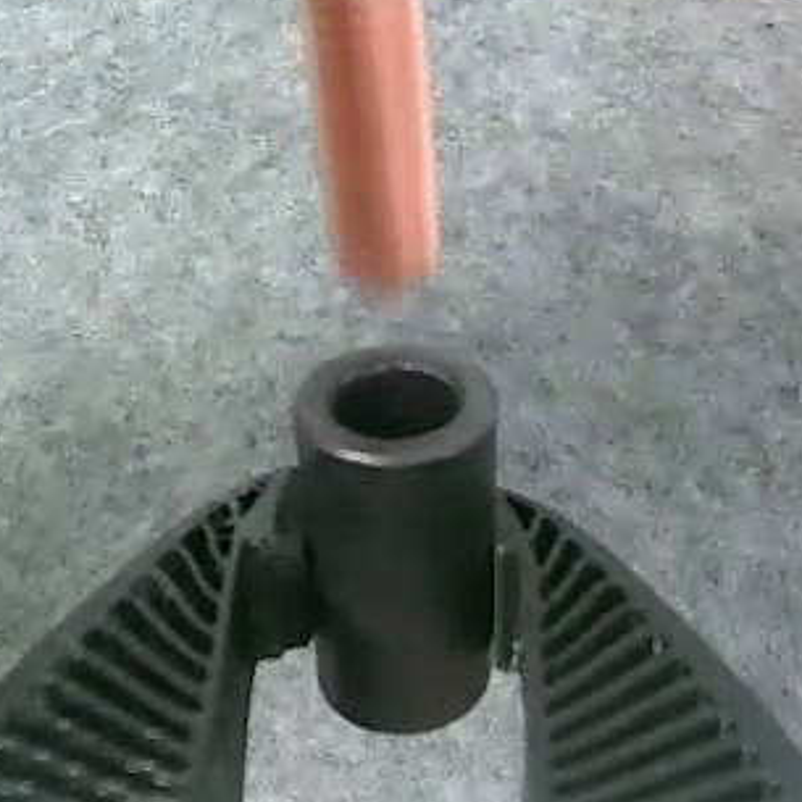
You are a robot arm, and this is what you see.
Q: What's the minimum gripper opening that fits around the black sleeve?
A: 2.6 cm or so.
Q: If you measured the black sleeve with a tape, what would you get along its longest side?
A: About 4.2 cm.
Q: Please tell me the depth of the black sleeve as seen from the camera.
A: About 11.5 cm.
